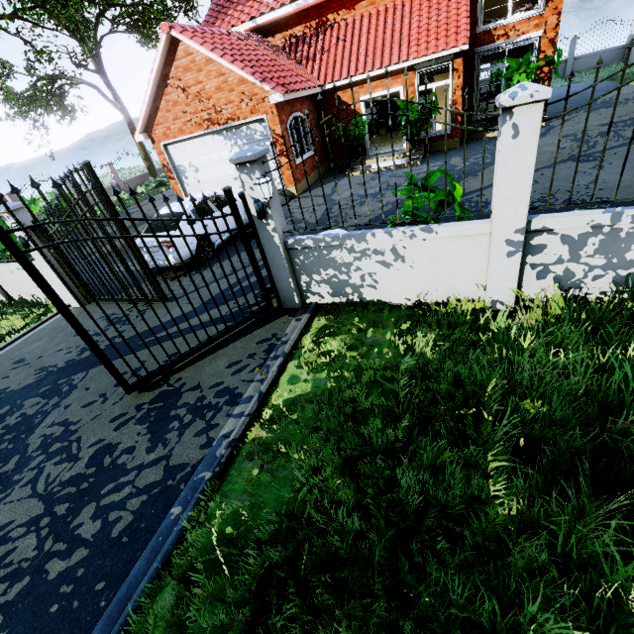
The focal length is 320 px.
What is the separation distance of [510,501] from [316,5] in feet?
60.7

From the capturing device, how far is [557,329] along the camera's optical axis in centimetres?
359

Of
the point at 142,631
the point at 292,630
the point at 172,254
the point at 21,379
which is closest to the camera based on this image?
the point at 292,630

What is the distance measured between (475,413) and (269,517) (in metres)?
2.24

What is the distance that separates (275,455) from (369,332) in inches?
87.3

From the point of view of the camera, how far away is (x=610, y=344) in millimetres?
3471

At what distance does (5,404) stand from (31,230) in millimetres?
3982

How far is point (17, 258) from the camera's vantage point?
3.43 metres

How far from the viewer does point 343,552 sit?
242 cm

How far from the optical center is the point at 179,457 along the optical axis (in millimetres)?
3662

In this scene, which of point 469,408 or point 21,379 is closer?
point 469,408

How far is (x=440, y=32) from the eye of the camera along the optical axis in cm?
1150

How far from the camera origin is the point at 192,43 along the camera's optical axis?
1031 centimetres

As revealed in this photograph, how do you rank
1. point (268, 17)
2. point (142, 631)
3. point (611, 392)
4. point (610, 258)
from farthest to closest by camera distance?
point (268, 17), point (610, 258), point (611, 392), point (142, 631)

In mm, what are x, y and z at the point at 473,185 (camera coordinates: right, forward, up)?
(4387, 8914, 3691)

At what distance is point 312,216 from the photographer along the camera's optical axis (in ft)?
32.6

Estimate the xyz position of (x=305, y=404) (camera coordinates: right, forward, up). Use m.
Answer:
(-0.14, 3.87, -1.07)

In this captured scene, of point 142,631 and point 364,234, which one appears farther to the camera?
point 364,234

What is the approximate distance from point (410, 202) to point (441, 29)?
10.6 m

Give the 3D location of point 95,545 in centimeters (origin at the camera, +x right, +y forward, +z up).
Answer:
(-212, 304, -219)

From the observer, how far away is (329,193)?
11.8 m

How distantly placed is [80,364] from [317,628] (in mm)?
5835

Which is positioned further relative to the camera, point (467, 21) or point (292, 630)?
point (467, 21)
